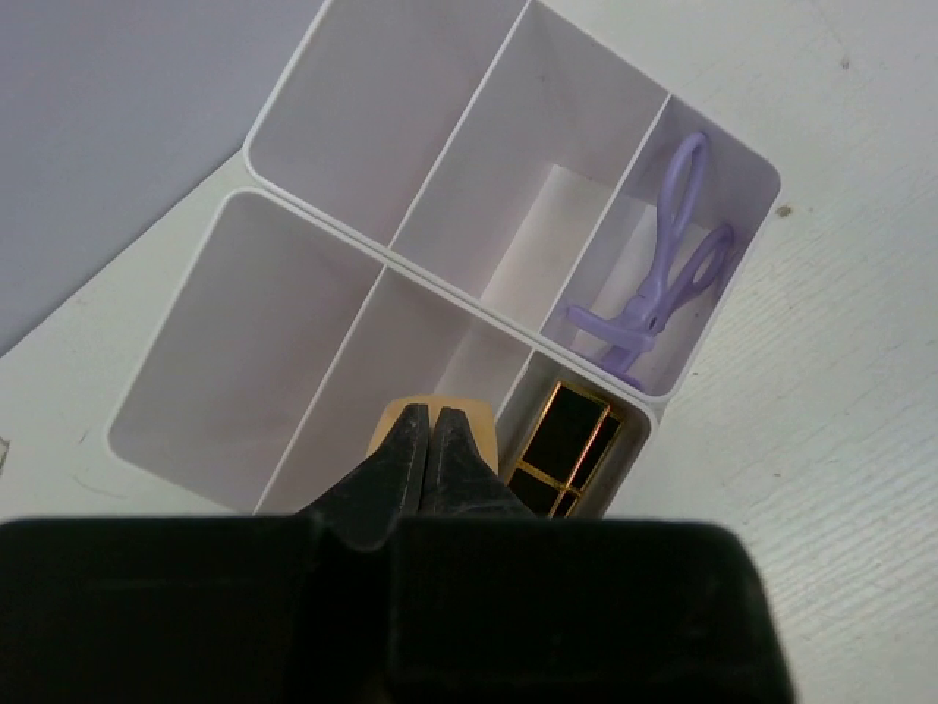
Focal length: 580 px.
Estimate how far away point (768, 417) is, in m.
0.25
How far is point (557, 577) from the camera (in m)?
0.03
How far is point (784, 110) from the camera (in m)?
0.27
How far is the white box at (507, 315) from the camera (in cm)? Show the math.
Actual span ≈ 15.2 cm
Edge pixels: (248, 190), (672, 395)
Apparent span = sqrt((672 - 248)^2 + (395 - 190)^2) = 471 px
Depth = focal length * actual span / apparent span = 580 * 15.2 / 471 = 18.7 cm
